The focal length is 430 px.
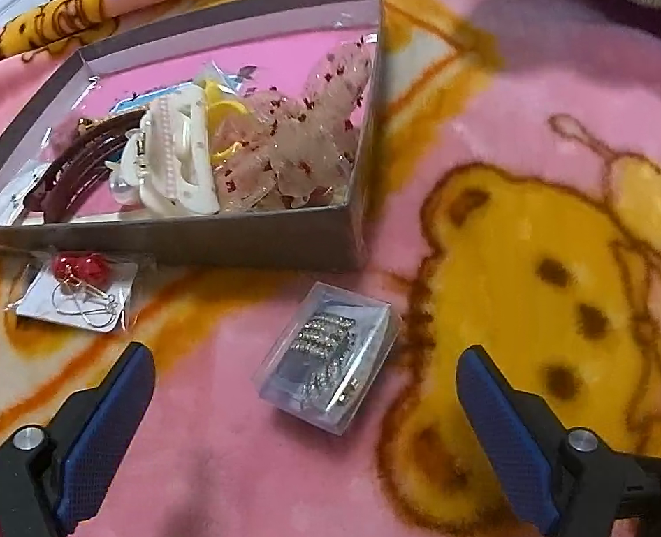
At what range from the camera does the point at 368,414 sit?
5.48 inches

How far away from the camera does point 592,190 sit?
0.539 ft

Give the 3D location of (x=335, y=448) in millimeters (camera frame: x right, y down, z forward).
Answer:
(2, 60, 135)

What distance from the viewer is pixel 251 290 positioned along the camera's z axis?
0.181m

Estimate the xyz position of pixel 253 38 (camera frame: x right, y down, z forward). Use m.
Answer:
(-0.062, -0.191, 0.316)

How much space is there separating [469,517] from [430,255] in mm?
104

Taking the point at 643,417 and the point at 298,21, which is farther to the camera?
the point at 298,21

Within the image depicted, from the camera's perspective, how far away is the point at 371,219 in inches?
7.63

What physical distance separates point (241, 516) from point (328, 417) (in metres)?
0.048

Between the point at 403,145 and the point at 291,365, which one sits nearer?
the point at 291,365

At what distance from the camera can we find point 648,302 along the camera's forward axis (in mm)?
130

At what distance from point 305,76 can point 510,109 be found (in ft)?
0.445

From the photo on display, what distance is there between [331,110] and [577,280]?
126 millimetres

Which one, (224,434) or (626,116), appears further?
(626,116)

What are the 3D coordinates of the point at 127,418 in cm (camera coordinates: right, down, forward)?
(-5.1, 3.9, 9.6)

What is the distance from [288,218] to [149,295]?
0.283ft

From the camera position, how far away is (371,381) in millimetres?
137

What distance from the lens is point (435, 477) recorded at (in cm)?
12.1

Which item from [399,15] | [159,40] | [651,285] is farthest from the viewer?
[159,40]

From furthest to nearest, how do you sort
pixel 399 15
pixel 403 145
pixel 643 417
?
pixel 399 15 → pixel 403 145 → pixel 643 417

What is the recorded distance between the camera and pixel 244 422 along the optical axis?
0.146 metres

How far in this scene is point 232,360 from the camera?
16.2 centimetres

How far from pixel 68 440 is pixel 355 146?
0.456 ft
